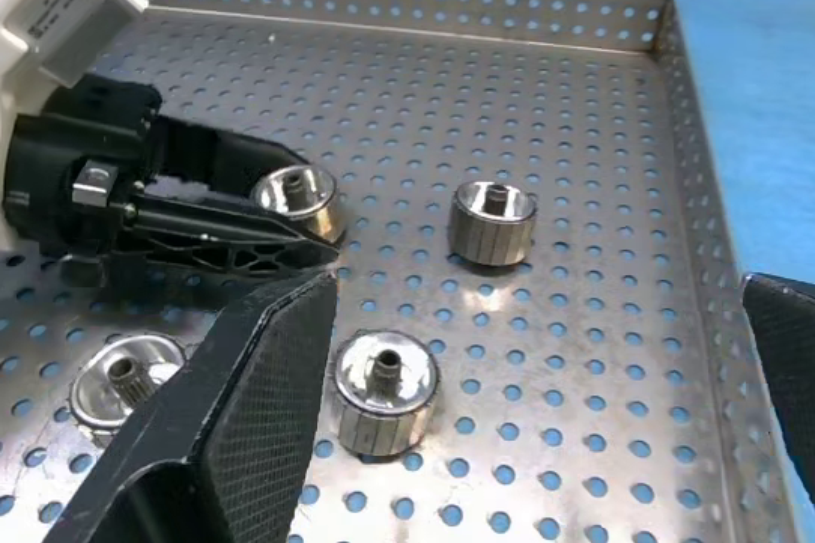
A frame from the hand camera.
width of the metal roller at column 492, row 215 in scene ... 3.4 cm
